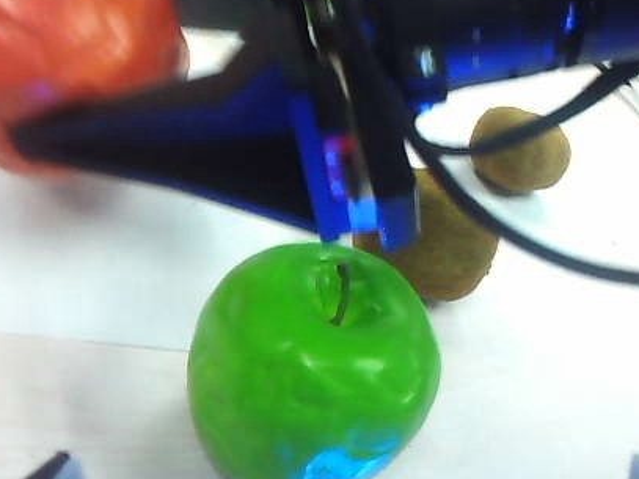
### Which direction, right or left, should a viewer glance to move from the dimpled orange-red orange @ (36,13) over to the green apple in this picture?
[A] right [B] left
A

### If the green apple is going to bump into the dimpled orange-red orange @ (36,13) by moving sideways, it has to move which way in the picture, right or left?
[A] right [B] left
B

